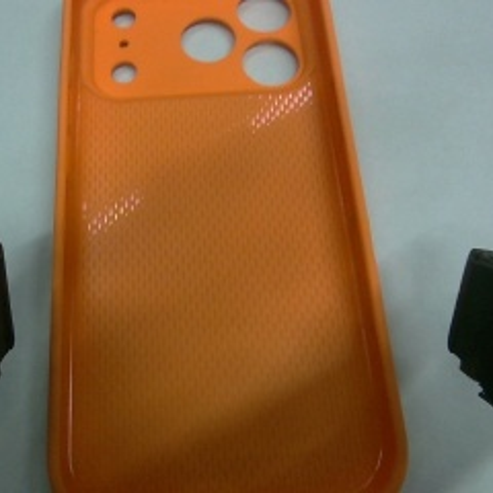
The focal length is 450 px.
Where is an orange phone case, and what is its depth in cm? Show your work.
Position in the image: (220, 255)
Endpoints: (56, 246), (370, 246)
Size in pixels = 370 − 56 = 314 px
Actual size ≈ 7.8 cm
Depth = focal length × actual size ÷ size in pixels = 450 × 7.8 ÷ 314 = 11.2 cm
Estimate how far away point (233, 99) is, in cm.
12.7
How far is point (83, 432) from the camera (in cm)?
10.2
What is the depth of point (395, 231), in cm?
11.6
